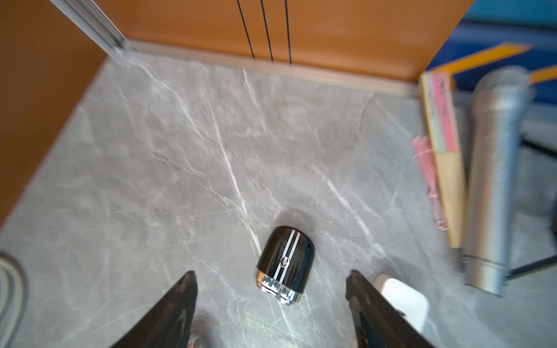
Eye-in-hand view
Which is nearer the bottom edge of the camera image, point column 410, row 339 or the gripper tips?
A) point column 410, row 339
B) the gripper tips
A) point column 410, row 339

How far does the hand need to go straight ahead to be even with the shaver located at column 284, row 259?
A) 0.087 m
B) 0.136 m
A) 0.087 m

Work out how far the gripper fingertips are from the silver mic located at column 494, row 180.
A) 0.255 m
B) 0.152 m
A) 0.255 m

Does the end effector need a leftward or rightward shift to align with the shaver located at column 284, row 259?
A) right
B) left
A) right

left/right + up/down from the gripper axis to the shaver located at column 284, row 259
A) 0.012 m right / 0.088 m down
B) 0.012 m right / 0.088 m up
A) 0.012 m right / 0.088 m down

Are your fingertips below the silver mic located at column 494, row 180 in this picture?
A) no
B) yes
B) yes

